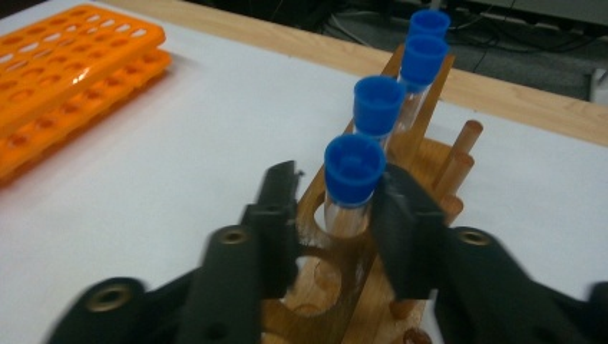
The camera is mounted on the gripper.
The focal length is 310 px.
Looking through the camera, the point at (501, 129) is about 27.2 centimeters away.
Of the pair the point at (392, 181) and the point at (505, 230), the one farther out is the point at (505, 230).
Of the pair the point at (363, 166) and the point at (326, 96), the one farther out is the point at (326, 96).
